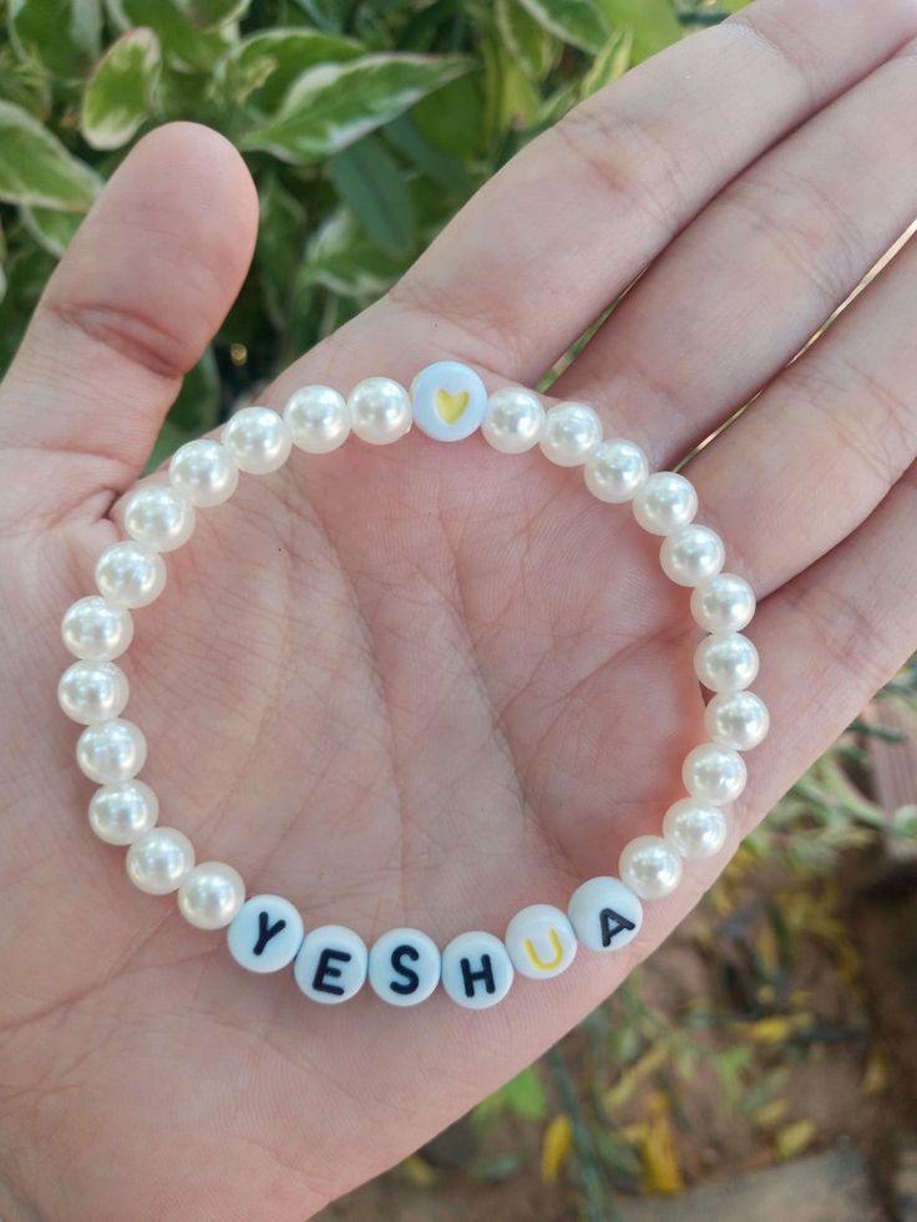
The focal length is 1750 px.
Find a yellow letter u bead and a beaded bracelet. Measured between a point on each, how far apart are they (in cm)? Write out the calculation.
Yellow letter u bead: pixel (538, 942), depth ≈ 15.9 cm
Beaded bracelet: pixel (408, 949), depth ≈ 15.7 cm
Gap across the image ≈ 1.2 cm
Depth gap = 15.9 − 15.7 = 0.2 cm
Total distance = √(gap across the image² + depth gap²) = √(1.2² + 0.2²) = 1.2 cm
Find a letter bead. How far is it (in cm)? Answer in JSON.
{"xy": [266, 934], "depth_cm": 15.6}
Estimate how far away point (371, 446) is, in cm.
16.6
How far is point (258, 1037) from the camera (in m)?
0.15
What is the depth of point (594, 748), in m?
0.16
